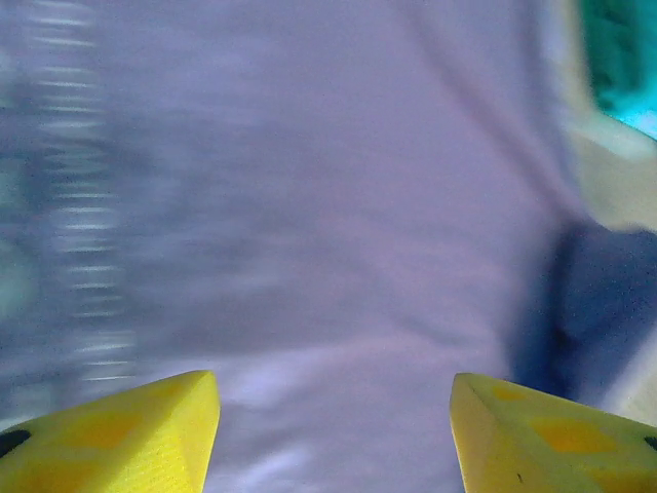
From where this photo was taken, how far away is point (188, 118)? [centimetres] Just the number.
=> 14.8
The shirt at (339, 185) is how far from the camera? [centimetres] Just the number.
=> 18.8
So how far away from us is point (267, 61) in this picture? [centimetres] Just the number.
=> 17.2
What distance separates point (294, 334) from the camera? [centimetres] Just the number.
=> 16.4
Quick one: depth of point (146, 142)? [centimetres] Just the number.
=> 13.8
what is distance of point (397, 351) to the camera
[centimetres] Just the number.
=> 19.7
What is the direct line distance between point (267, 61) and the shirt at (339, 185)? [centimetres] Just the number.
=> 6.2
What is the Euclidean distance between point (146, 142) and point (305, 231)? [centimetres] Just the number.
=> 7.1
